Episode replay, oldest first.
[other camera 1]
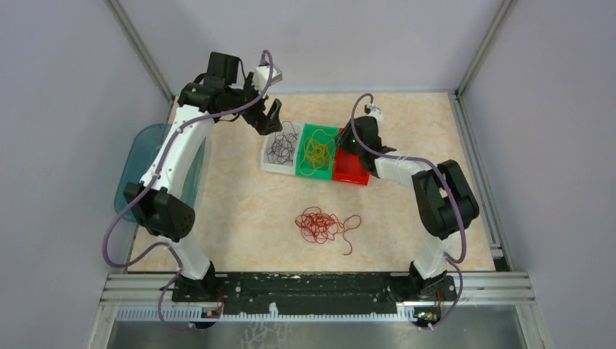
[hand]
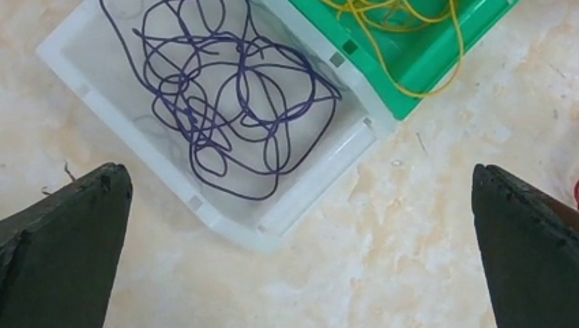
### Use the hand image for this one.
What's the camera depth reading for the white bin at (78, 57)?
roughly 0.350 m

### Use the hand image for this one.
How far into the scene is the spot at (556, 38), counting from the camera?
roughly 0.398 m

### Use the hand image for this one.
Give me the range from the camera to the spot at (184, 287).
roughly 0.416 m

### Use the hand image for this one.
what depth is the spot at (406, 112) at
roughly 0.369 m

